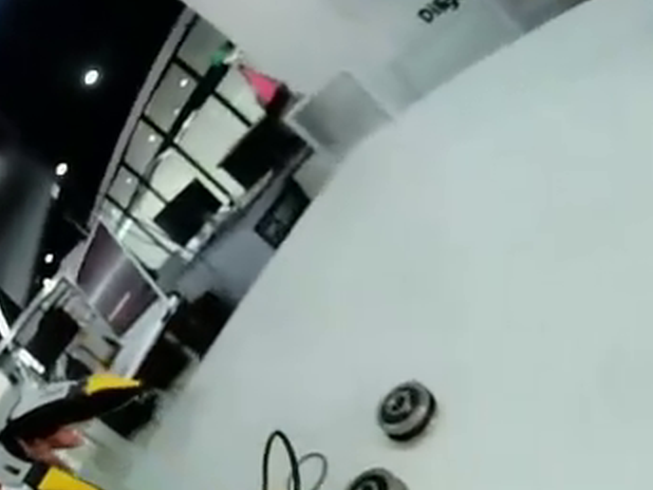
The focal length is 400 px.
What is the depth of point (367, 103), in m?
1.795
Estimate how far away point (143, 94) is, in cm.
358.4
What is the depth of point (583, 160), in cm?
29.8
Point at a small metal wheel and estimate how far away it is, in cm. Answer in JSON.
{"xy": [407, 409], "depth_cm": 25.3}
